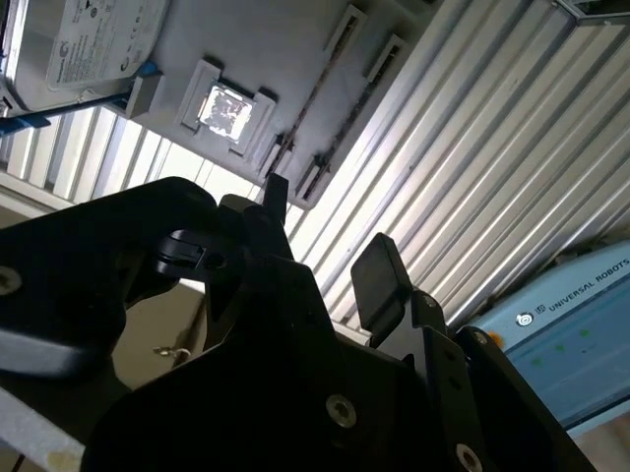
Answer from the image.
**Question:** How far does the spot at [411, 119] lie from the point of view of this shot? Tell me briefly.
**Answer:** About 32.5cm.

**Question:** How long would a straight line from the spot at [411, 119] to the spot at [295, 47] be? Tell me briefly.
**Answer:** Somewhere around 11.1cm.

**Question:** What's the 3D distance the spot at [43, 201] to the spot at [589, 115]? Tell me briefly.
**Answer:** About 48.9cm, straight-line.

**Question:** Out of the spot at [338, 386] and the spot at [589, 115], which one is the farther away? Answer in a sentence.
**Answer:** It's the spot at [589, 115].

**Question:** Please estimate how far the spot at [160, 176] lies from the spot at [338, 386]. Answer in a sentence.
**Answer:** It's about 32.4cm.

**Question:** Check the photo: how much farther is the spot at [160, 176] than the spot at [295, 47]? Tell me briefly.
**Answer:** Roughly 5.7cm.

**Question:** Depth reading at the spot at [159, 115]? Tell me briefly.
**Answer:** 31.4cm or so.

